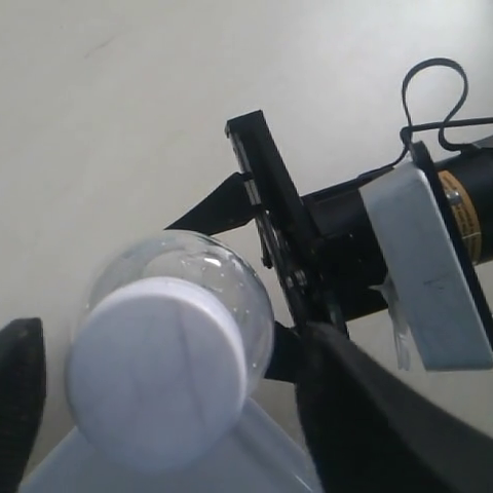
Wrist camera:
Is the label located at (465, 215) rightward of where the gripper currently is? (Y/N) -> Y.
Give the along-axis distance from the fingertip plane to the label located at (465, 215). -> 10.5 centimetres.
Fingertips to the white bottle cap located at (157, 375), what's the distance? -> 2.3 centimetres.
